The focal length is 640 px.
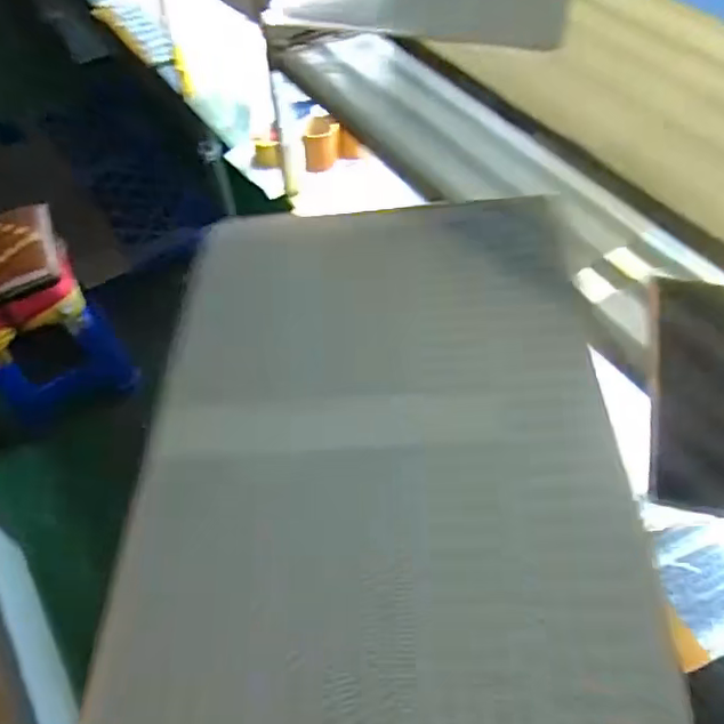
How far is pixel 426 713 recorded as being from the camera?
43.3 centimetres

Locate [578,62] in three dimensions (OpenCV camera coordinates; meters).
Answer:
(0.236, -0.328, 0.705)

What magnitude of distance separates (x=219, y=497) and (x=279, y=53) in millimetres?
852

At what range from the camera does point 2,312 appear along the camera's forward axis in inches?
63.56

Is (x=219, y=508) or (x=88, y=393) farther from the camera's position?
(x=88, y=393)

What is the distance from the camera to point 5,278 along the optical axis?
1.634m

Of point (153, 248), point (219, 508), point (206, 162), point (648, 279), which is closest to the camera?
point (219, 508)

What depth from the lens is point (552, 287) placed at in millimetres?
729

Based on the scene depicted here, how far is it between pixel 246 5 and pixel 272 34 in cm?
6.8

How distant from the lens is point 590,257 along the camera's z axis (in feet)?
2.664

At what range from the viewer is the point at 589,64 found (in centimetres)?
70.1

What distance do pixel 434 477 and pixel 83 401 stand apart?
1.664 meters

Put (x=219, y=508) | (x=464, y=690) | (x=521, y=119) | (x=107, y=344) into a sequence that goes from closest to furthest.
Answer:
(x=464, y=690)
(x=219, y=508)
(x=521, y=119)
(x=107, y=344)

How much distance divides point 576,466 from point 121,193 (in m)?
2.037

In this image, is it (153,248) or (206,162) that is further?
(153,248)

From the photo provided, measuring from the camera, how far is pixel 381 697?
0.438 meters

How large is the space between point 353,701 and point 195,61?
4.978 feet

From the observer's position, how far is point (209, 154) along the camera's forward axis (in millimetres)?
1788

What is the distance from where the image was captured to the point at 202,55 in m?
1.532

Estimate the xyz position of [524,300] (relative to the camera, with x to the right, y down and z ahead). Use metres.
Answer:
(0.182, -0.068, 0.723)

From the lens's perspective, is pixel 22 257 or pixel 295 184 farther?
pixel 22 257

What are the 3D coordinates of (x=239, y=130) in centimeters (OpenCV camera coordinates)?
(-29.3, -55.3, 154.1)

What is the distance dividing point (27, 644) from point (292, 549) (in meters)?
1.000
